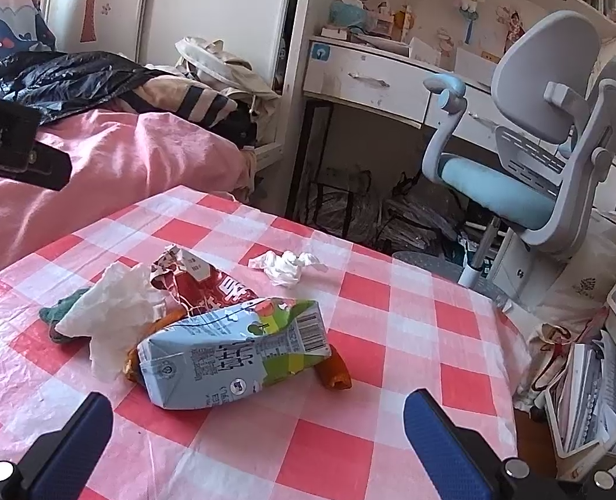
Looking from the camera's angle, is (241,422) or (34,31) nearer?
(241,422)

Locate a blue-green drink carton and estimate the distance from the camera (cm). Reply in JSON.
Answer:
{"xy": [233, 360], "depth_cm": 21.2}

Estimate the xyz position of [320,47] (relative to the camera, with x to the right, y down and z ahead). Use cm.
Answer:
(6.3, -68.0, 106.5)

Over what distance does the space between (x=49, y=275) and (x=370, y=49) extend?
1114 millimetres

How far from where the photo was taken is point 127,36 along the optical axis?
1115 mm

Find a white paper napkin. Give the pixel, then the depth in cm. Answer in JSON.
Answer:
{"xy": [117, 307], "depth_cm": 24.3}

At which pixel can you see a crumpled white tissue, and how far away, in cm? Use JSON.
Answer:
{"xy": [285, 267], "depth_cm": 36.6}

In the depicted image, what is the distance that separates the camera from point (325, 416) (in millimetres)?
233

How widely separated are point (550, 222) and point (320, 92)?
83.1 cm

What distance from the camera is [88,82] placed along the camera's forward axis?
66.3cm

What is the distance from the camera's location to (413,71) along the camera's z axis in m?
1.025

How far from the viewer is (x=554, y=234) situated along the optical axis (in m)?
0.570

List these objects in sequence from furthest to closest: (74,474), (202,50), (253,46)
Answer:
(253,46) > (202,50) > (74,474)

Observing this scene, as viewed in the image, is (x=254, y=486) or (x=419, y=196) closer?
(x=254, y=486)

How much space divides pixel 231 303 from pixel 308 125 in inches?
44.97

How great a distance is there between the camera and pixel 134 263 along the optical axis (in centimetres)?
33.8

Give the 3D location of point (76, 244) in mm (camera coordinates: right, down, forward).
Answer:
(-254, -13, 338)

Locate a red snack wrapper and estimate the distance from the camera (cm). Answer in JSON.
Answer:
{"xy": [210, 289], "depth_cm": 30.3}

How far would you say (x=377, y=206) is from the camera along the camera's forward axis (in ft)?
4.948

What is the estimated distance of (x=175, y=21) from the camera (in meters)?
1.082
